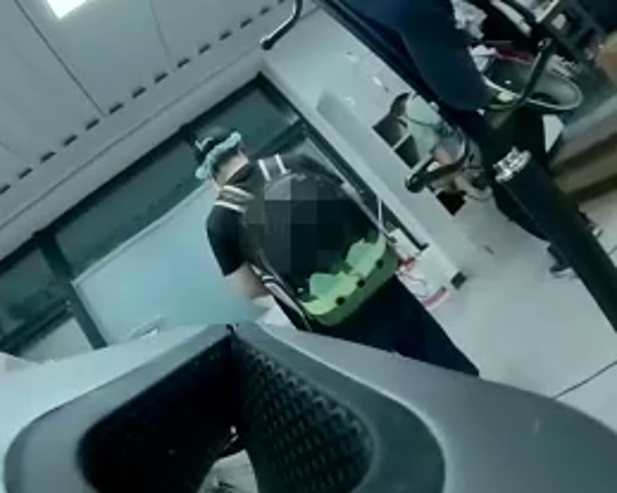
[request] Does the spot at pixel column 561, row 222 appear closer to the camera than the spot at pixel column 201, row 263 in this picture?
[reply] Yep.
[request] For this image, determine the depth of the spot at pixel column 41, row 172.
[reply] 2.41 m.
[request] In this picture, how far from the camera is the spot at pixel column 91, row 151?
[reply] 2.51 m.
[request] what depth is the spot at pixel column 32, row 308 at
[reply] 2.71 m.
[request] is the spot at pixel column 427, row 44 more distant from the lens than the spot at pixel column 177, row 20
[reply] Nope.
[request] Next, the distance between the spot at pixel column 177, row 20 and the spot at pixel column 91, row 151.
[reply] 1.30 m.
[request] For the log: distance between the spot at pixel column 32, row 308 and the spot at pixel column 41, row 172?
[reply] 1.26 m.
